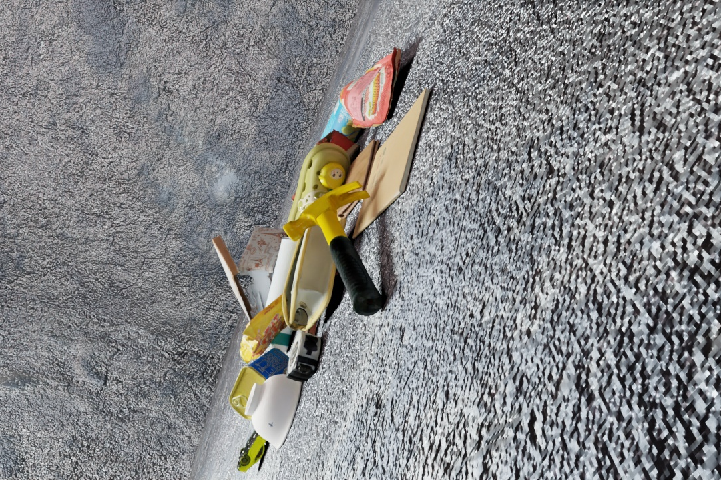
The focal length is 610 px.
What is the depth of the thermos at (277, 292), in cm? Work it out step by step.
Edge pixels: (283, 238), (278, 348)
Real span across the view ≈ 21.7 cm
Span in the image = sqrt((283 - 278)^2 + (348 - 238)^2) = 110 px
Distance = focal length * real span / span in the image = 610 * 21.7 / 110 = 120.3 cm
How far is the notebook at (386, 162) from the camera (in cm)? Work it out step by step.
Edge pixels: (429, 89), (353, 237)
Real span across the view ≈ 22.4 cm
Span in the image = sqrt((429 - 353)^2 + (237 - 89)^2) = 166 px
Distance = focal length * real span / span in the image = 610 * 22.4 / 166 = 82.3 cm
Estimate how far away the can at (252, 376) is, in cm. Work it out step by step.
Edge pixels: (279, 349), (234, 409)
Real span across the view ≈ 12.9 cm
Span in the image = sqrt((279 - 234)^2 + (409 - 349)^2) = 75 px
Distance = focal length * real span / span in the image = 610 * 12.9 / 75 = 104.9 cm
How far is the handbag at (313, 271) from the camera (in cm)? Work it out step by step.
Edge pixels: (320, 227), (290, 327)
Real span across the view ≈ 16.2 cm
Span in the image = sqrt((320 - 290)^2 + (327 - 227)^2) = 104 px
Distance = focal length * real span / span in the image = 610 * 16.2 / 104 = 95.0 cm
